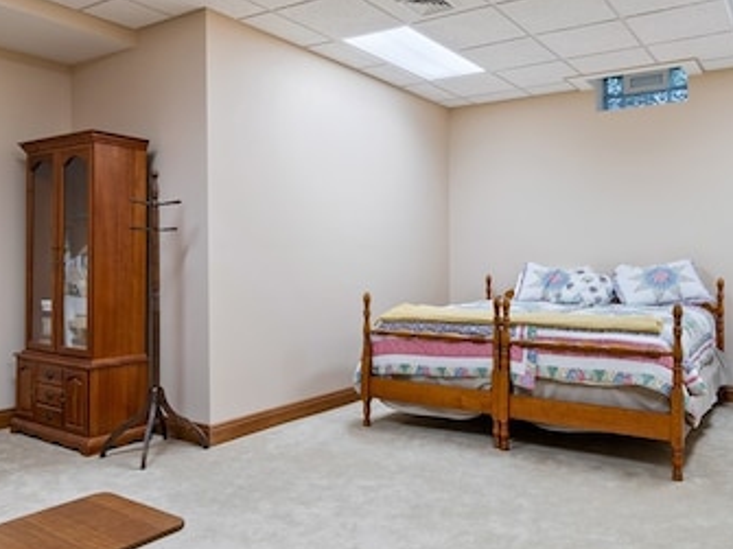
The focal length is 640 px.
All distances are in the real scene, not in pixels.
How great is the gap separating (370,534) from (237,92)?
9.54 feet

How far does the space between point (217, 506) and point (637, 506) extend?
1959 mm

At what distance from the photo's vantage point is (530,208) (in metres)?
5.89

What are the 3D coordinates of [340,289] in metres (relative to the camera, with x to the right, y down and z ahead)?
(-0.18, 0.12, 5.12)

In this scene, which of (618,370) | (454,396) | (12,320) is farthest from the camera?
(12,320)

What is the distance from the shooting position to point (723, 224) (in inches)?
191

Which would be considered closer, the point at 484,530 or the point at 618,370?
the point at 484,530

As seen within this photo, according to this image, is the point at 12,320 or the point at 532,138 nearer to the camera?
the point at 12,320

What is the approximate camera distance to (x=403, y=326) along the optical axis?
14.2 ft

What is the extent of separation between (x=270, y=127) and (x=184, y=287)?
122 centimetres

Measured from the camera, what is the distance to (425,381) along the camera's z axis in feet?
13.8

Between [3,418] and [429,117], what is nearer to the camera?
[3,418]

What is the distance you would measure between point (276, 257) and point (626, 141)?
312 cm

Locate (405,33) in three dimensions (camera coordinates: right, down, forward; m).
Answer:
(0.29, -1.65, 4.39)

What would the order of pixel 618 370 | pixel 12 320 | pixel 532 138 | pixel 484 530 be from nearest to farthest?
pixel 484 530
pixel 618 370
pixel 12 320
pixel 532 138

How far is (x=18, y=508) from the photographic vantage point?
319cm

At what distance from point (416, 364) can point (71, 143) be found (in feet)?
8.52

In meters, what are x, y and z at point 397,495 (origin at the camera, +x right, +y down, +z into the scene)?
(0.16, 1.08, 3.14)

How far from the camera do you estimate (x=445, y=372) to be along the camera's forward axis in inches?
160

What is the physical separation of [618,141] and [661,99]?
48cm

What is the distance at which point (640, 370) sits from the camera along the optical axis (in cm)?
331

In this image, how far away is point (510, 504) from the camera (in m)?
2.95

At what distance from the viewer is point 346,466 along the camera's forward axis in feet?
11.8
